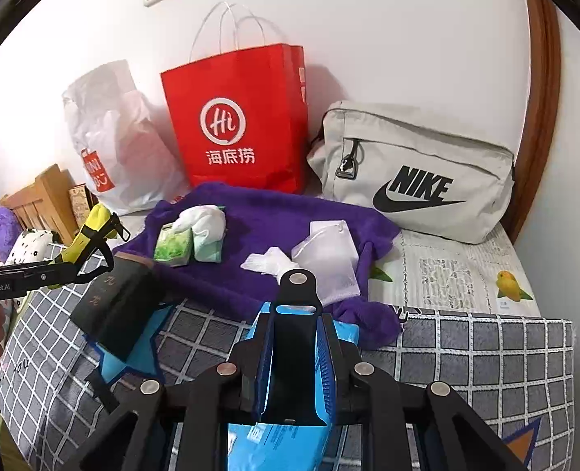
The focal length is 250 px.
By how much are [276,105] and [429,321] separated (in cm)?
35.1

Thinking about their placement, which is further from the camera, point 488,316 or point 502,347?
point 488,316

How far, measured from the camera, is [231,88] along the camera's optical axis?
0.336 m

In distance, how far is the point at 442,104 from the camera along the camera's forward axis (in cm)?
37.6

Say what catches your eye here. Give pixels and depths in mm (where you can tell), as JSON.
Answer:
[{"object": "white mesh pouch", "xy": [326, 260]}, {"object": "red paper bag", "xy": [241, 126], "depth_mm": 375}, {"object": "grey checked blanket", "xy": [473, 367], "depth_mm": 182}, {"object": "grey Nike bag", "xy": [416, 183], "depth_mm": 324}, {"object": "blue tissue pack", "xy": [277, 461], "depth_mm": 112}, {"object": "wooden headboard", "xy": [40, 199]}]

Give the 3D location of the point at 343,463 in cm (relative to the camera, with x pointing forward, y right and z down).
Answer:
(13.9, 4.3, 18.5)

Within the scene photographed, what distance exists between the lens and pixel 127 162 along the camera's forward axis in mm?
384

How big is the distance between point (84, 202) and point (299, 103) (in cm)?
83.8

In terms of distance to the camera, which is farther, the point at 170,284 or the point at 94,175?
the point at 94,175

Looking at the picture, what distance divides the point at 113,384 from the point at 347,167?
1.424 ft

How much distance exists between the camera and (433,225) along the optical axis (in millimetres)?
338

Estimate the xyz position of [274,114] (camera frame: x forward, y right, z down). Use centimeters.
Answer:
(35.2, -2.4, -18.4)

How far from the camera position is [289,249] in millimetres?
344

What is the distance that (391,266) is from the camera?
0.312m

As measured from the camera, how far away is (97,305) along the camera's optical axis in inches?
8.54

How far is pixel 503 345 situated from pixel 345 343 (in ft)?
0.808

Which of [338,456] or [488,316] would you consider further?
[488,316]

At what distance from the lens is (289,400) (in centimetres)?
9.7
